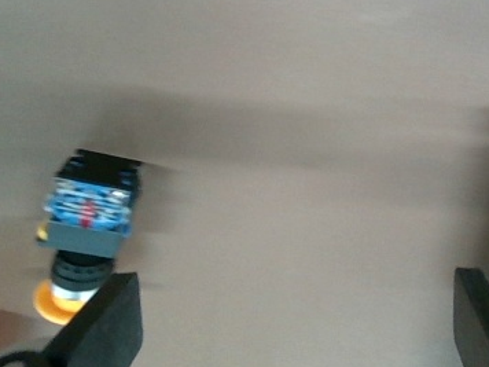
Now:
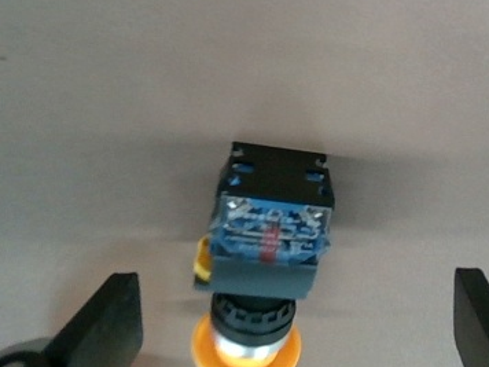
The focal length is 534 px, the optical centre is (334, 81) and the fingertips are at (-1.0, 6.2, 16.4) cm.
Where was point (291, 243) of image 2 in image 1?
[101, 214]
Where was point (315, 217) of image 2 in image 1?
[117, 197]
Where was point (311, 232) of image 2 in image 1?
[114, 208]
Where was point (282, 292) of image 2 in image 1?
[94, 250]
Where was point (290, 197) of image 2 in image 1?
[101, 182]
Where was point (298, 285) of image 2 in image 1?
[106, 245]
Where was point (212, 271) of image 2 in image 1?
[48, 232]
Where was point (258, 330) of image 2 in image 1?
[80, 279]
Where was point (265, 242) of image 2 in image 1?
[83, 212]
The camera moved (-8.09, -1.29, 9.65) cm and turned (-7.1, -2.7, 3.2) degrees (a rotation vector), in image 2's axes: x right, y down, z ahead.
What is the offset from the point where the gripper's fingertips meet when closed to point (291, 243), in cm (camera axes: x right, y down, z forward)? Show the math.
Match in image 1: (101, 214)
Lens distortion: small
With the camera's turn undone = (101, 214) rotated by (7.1, 2.7, -3.2) degrees = (141, 155)
Shift in x = 141 - 291 = -150 px
Pixels from centre = 141 - 334 = -193 px
Depth = (focal length * move right - pixels from centre * move ahead) / shift = (534 * (-8.09) - (-193) * 9.65) / (-150) = (-4320.06 - (-1862.45)) / (-150) = -2457.61 / (-150) = 16.4 cm
Right of the camera = (x - centre x) * depth / focal length = (291 - 334) * 16.4 / 534 = -1.3 cm
Down from the camera = (y - centre y) * depth / focal length = (243 - 81) * 16.4 / 534 = 5.0 cm
From the fingertips = (right, down, depth) - fingertips = (-1.3, 5.0, 16.4) - (-1.0, 6.2, 16.4) = (-0.3, -1.2, 0.0) cm
Between the fingers? maybe
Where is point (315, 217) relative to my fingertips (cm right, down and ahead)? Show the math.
Match in image 1: (117, 197)
Lens distortion: small
With the camera's turn undone = (117, 197) rotated by (7.1, 2.7, -3.2) degrees = (154, 139)
Shift in x = 154 - 315 = -161 px
Pixels from centre = 154 - 334 = -180 px
Depth = (focal length * move right - pixels from centre * move ahead) / shift = (534 * (-8.09) - (-180) * 9.65) / (-161) = (-4320.06 - (-1737)) / (-161) = -2583.06 / (-161) = 16.0 cm
Right of the camera = (x - centre x) * depth / focal length = (315 - 334) * 16.0 / 534 = -0.6 cm
Down from the camera = (y - centre y) * depth / focal length = (217 - 81) * 16.0 / 534 = 4.1 cm
From the fingertips = (right, down, depth) - fingertips = (-0.6, 4.1, 16.0) - (-1.0, 6.2, 16.4) = (0.4, -2.1, -0.4) cm
Between the fingers? no
